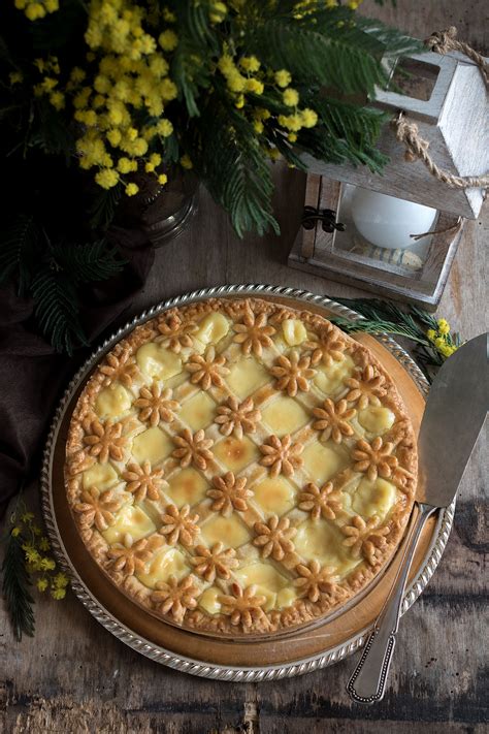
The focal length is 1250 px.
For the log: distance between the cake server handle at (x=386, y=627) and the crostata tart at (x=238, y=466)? It comes to 165mm.
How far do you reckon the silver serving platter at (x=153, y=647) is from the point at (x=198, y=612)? Somewhere around 55mm.
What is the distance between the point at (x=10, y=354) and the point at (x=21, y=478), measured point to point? Somewhere around 104mm.
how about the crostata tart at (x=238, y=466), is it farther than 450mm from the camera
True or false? True.
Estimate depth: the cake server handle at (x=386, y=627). About 940mm.
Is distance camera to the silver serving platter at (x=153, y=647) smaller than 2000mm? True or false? True.
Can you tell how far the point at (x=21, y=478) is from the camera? 1025mm or so.
